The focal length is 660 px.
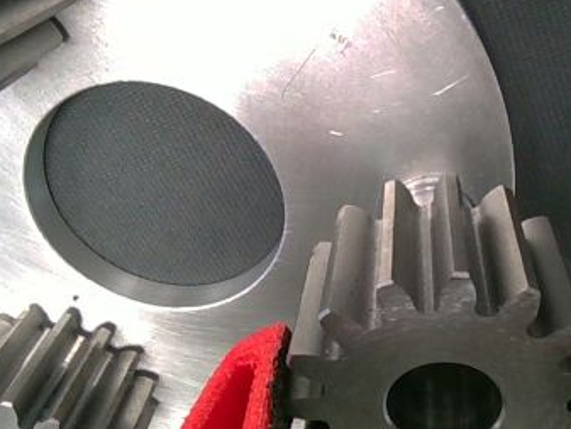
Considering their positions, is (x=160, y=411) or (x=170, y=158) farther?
(x=160, y=411)

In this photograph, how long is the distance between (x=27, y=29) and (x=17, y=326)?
6.5cm

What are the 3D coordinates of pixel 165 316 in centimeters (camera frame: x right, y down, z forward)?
(-2.5, 2.1, 14.5)

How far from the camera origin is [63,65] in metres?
0.118

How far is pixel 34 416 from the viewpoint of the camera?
0.427 feet

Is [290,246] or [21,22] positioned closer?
[21,22]

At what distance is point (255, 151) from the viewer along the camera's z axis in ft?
0.417

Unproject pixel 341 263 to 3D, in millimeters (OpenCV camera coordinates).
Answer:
(7, 6, 86)

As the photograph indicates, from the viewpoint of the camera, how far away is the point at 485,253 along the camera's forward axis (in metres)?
0.084

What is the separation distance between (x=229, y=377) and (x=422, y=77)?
2.29 inches

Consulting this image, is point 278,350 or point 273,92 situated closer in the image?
point 278,350

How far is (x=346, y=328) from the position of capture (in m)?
0.080

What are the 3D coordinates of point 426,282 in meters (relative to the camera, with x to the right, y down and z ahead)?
(0.018, 0.008, 0.081)

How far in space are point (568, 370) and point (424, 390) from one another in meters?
0.021

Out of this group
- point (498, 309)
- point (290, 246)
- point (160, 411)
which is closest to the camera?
point (498, 309)

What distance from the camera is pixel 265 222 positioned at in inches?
5.33

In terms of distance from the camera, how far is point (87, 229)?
0.144 m

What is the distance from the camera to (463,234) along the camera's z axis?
8.3 cm

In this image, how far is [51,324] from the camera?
0.150m

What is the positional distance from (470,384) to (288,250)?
5.1 cm

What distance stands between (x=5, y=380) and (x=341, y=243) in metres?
0.080

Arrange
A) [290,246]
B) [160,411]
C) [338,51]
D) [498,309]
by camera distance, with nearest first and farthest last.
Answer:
1. [498,309]
2. [338,51]
3. [290,246]
4. [160,411]

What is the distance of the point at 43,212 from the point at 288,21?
0.217ft
